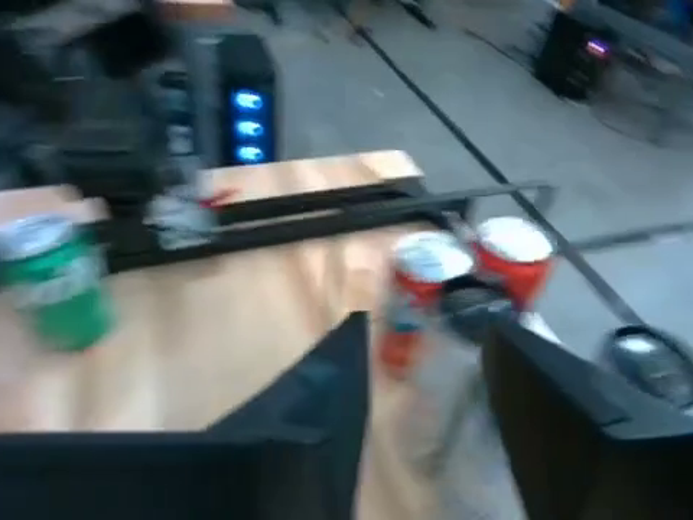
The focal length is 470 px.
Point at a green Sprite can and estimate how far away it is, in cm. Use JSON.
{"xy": [44, 259], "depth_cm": 37.0}
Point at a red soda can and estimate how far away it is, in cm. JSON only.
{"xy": [432, 259], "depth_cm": 33.7}
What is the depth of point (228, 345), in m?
0.46
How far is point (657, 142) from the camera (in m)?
2.94
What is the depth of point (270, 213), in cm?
60.2
